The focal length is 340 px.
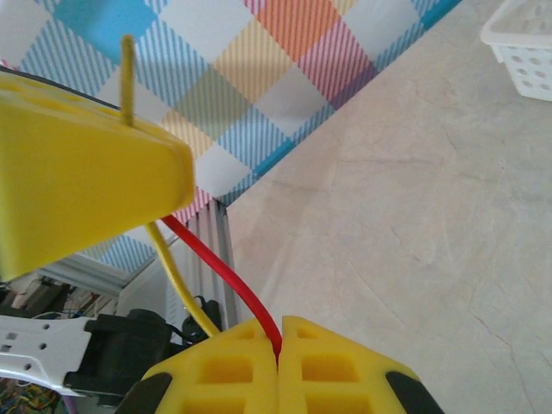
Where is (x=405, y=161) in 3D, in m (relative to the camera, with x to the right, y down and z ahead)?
(0.144, -0.050, 0.365)

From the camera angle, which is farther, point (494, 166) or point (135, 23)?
point (135, 23)

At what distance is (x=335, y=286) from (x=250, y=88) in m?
0.322

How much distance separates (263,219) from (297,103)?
0.198 metres

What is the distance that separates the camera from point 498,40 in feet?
0.838

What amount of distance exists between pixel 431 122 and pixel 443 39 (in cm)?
13.4

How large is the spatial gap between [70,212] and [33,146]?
0.014m

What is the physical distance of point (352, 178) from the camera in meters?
0.408

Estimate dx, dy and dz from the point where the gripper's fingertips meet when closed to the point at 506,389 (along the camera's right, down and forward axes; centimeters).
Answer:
(15.0, 8.2, 12.5)

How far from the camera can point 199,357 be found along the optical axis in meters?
0.070

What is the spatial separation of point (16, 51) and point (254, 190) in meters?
0.357

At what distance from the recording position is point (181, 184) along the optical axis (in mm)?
78

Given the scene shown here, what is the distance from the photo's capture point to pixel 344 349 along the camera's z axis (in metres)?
0.072

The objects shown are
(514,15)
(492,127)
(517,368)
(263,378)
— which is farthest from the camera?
(492,127)

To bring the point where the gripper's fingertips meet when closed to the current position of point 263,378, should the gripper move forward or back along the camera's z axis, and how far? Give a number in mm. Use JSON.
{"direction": "back", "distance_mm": 30}

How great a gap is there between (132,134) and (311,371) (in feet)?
0.206

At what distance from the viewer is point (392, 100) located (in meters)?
0.428

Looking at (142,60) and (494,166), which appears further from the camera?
(142,60)

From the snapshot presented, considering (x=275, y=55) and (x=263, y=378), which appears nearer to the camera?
(x=263, y=378)

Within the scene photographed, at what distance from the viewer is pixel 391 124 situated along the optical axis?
40.8 cm

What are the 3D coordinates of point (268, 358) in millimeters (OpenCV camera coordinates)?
(-1, 31, 69)

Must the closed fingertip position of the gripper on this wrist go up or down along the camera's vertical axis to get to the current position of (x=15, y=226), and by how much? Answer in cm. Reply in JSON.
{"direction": "up", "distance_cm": 3.2}

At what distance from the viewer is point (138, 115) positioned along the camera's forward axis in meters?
0.500

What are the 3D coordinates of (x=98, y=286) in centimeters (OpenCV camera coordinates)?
(-34.9, 15.8, 67.8)

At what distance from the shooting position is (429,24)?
0.504 metres

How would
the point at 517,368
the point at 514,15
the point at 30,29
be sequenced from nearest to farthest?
the point at 517,368, the point at 514,15, the point at 30,29

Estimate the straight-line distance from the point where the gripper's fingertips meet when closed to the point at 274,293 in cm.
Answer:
31.6
